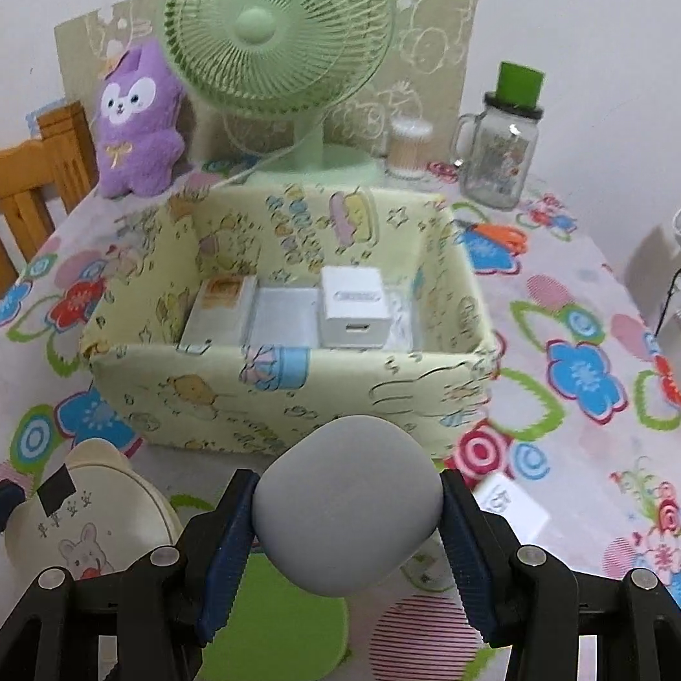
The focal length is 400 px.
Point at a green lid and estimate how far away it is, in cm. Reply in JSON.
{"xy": [518, 81], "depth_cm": 31.6}
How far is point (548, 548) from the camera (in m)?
0.205
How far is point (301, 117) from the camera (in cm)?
32.9
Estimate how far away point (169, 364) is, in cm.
15.8
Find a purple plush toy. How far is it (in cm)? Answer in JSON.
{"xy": [140, 143], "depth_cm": 38.9}
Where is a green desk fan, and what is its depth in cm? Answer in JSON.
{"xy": [298, 50], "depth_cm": 24.2}
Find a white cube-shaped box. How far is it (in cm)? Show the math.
Location: (352, 310)
Edge pixels: (320, 307), (389, 307)
Span in the image = 389 − 320 = 69 px
Real span ≈ 4.0 cm
Distance from the camera = focal length × real span ÷ span in the image = 400 × 4.0 ÷ 69 = 23.2 cm
